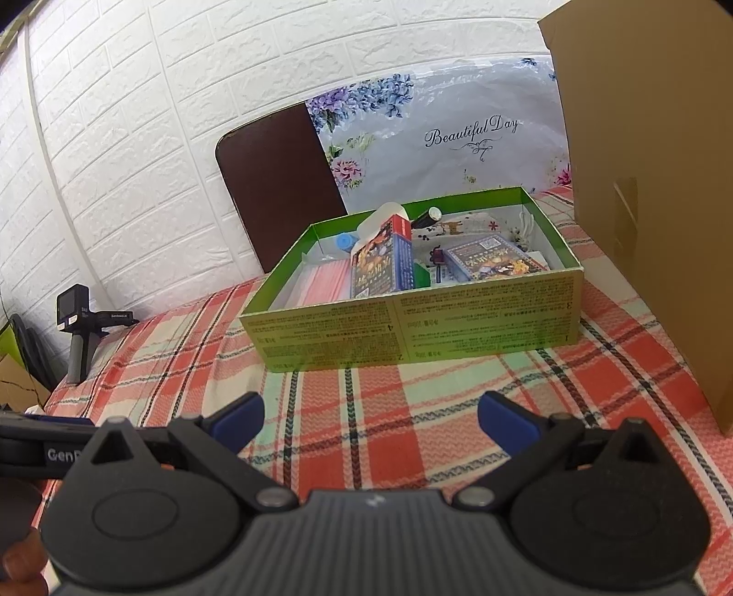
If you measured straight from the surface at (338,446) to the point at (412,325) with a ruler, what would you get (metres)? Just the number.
0.101
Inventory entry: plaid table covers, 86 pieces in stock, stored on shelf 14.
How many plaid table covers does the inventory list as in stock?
86 pieces
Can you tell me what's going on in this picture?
A black gripper with two blue-padded fingers faces an open green box of assorted small items on a plaid cloth, with a white brick-patterned wall behind.
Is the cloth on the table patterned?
Yes, it's plaid.
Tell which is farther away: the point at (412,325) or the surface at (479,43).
surface at (479,43)
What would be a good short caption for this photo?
Gripper facing a box of odds and ends
